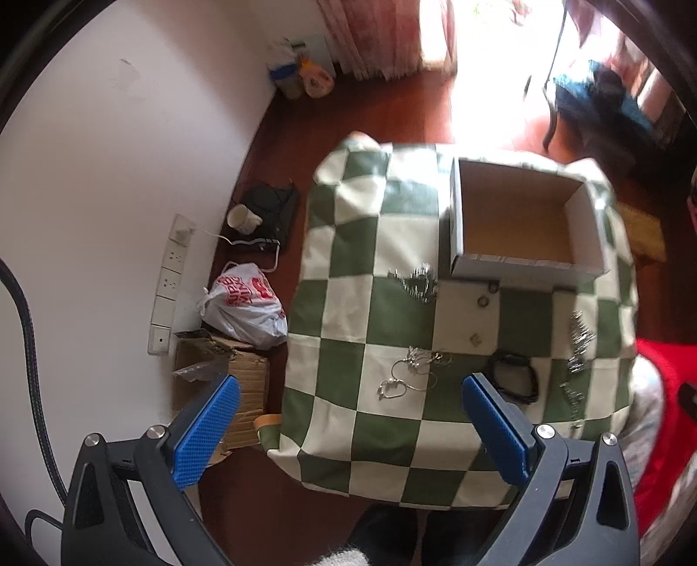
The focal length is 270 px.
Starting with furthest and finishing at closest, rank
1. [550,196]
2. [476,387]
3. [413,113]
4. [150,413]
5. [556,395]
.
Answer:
[413,113] → [150,413] → [550,196] → [556,395] → [476,387]

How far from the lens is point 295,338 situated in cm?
37.4

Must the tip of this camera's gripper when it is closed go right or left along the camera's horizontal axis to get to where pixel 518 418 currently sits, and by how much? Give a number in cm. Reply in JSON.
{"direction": "right", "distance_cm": 6.0}

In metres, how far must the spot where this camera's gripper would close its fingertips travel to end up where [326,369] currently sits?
0.212

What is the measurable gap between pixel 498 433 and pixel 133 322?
83.4 cm

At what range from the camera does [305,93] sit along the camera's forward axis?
1.080 m

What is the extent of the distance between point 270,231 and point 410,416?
0.822 metres

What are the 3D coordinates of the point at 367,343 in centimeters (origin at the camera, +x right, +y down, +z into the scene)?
(1.9, 5.4, 30.0)

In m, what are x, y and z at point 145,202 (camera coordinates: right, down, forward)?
(-0.586, -0.269, 0.564)

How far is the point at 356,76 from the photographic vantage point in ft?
3.299

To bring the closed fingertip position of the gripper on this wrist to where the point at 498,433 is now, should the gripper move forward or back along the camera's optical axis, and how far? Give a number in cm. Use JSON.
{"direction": "back", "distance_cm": 5.5}

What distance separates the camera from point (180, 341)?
0.724 m

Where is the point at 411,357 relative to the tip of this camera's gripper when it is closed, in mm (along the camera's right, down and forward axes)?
(67, 33, 155)

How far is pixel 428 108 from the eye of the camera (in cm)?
90.5

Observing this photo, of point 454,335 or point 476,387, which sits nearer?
point 476,387

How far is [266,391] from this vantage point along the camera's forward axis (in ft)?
2.547

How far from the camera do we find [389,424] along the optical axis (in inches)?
10.90

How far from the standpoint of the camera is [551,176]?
224mm

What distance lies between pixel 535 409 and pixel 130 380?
915 millimetres

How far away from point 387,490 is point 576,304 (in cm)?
34.7

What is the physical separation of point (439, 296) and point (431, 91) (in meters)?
1.172

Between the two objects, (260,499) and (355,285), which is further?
(260,499)

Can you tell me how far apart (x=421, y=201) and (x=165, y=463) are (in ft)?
1.170

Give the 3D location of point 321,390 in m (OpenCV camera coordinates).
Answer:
(-0.038, 0.123, 0.332)

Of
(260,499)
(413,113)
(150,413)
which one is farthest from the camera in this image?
(413,113)

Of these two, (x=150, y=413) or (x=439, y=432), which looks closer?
(x=439, y=432)

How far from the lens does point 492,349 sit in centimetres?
26.4
